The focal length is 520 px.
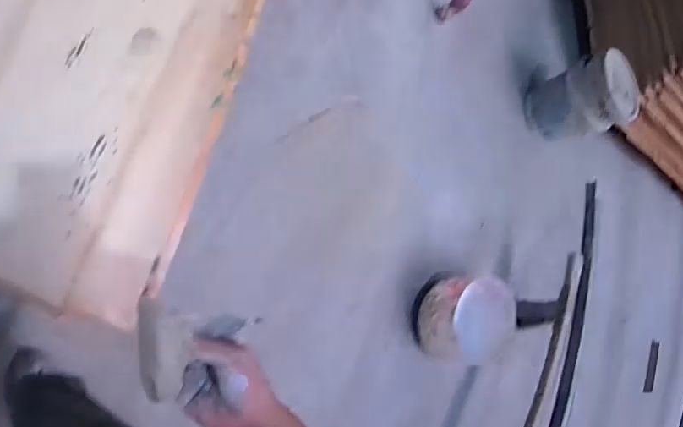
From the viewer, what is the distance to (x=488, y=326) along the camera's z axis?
1.810m

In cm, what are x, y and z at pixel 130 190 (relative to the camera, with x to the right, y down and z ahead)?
(-39.1, -3.9, 90.8)

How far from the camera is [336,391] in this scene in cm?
157.9

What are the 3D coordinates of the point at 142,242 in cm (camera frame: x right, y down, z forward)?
(-36.3, 5.7, 90.5)

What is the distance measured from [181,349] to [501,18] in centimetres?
223.6

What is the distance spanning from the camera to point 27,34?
83.0cm

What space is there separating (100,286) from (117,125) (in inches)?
12.12

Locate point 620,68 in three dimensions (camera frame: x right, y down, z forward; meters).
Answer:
(1.233, -0.547, 1.926)

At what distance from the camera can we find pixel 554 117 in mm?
2207

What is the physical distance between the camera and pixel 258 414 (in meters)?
0.466

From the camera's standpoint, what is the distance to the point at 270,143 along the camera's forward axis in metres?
1.541

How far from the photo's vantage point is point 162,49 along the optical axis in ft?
3.168

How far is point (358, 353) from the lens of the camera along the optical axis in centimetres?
164.1

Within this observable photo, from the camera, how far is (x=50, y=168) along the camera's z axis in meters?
0.832
